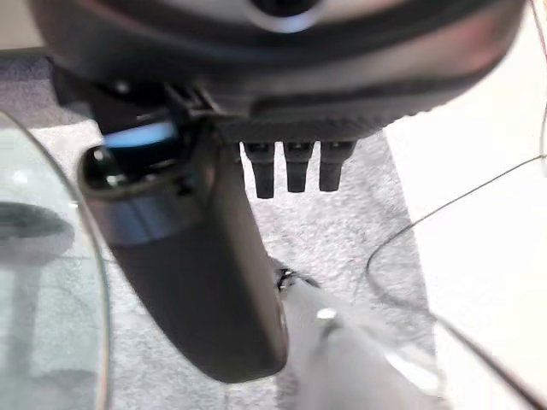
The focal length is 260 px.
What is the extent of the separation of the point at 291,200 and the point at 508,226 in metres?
0.505

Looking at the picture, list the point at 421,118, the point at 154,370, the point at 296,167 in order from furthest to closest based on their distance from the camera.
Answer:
the point at 421,118 → the point at 154,370 → the point at 296,167

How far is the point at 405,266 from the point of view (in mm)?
540

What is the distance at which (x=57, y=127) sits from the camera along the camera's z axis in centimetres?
49.8

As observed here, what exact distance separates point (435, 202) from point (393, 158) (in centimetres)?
13.2

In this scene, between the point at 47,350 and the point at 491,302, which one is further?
the point at 491,302

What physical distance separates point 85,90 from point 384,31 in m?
0.053

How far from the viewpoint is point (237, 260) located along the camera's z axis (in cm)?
6.7

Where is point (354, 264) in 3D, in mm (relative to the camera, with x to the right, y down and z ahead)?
(166, 105, 526)

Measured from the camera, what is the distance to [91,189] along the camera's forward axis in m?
0.050

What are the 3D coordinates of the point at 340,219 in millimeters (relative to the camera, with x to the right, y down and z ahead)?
(142, 13, 542)

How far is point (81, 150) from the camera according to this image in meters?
0.495

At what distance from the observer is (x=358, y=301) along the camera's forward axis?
51.2cm

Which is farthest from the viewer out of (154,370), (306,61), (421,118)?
(421,118)

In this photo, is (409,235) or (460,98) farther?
(460,98)

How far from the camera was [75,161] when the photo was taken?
0.490 metres

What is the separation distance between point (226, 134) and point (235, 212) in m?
0.021

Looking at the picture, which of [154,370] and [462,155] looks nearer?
[154,370]

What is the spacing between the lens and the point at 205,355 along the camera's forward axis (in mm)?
80

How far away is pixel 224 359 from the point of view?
0.268 feet

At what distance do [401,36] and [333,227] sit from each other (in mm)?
510

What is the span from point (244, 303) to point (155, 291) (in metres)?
0.024

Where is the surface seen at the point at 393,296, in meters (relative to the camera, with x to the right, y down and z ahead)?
(0.244, 0.169, 0.522)
